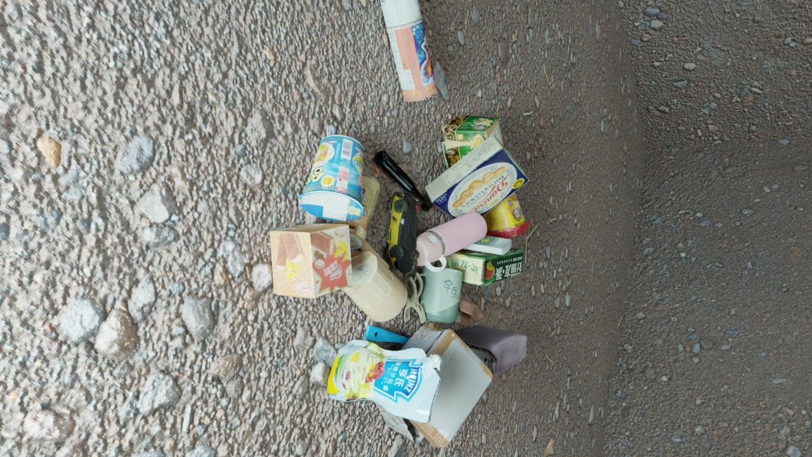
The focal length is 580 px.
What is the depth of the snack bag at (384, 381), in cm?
92.5
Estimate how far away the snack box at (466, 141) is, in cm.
129.5
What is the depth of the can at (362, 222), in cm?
96.0
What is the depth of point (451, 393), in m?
0.99
